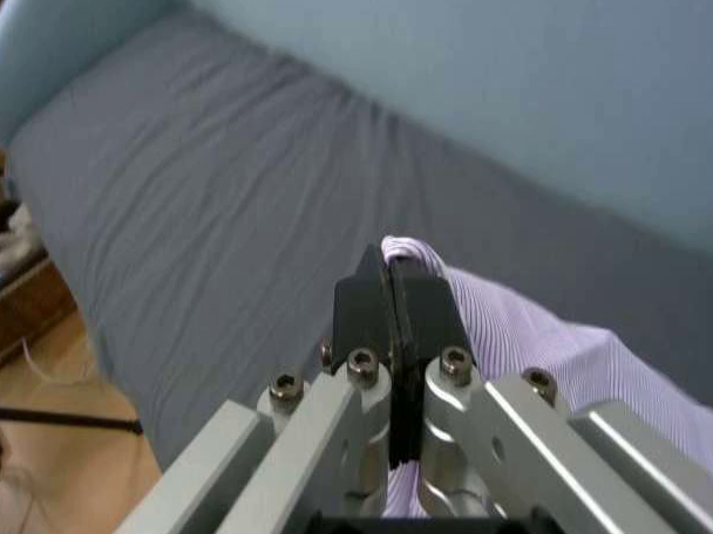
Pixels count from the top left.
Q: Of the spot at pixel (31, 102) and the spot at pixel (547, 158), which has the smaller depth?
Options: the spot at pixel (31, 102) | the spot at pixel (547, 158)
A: the spot at pixel (547, 158)
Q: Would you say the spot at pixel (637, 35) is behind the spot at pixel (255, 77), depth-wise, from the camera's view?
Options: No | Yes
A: No
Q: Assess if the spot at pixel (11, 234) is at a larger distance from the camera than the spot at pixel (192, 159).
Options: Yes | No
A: Yes
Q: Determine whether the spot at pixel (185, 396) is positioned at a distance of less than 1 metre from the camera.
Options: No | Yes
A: Yes
